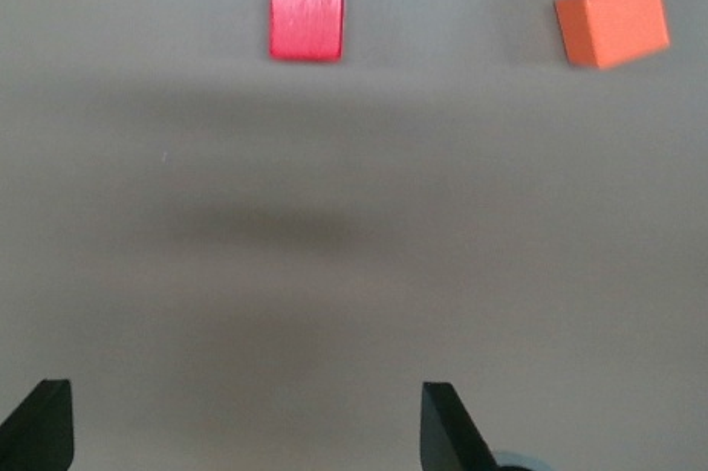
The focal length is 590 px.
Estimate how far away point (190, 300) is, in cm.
50.4
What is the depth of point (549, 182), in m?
0.472
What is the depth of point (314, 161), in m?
0.471
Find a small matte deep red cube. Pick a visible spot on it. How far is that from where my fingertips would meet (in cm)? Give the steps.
Where the fingertips would meet: pixel (248, 395), depth ≈ 16.4 cm
Small matte deep red cube: pixel (306, 8), depth ≈ 40.2 cm
Forward = object depth - fingertip depth = 40.2 - 16.4 = 23.8 cm
Right of the fingertips ≈ 2.4 cm
Down from the fingertips ≈ -17.3 cm
Distance = √(forward² + right² + down²) = √(23.8² + 2.4² + (-17.3)²) = 29.5 cm
